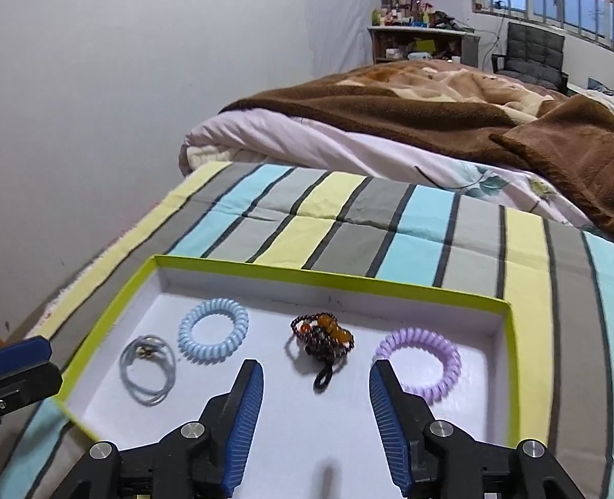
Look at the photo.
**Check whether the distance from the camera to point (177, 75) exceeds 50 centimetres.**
Yes.

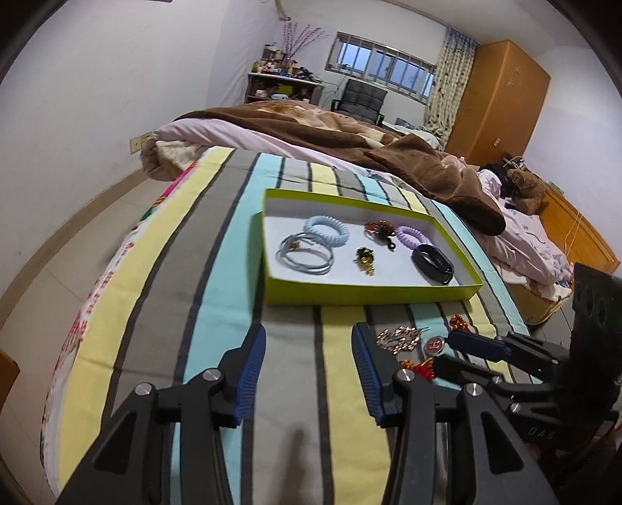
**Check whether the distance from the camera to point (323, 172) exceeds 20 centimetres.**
Yes.

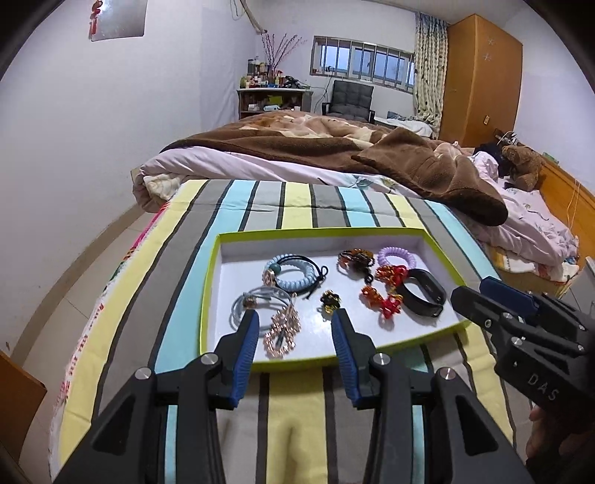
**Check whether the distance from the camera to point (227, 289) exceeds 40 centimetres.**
No.

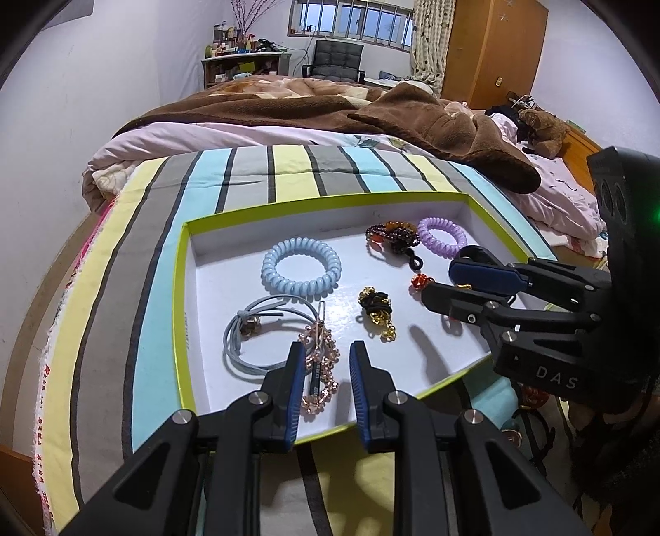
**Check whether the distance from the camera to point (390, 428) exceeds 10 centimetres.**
No.

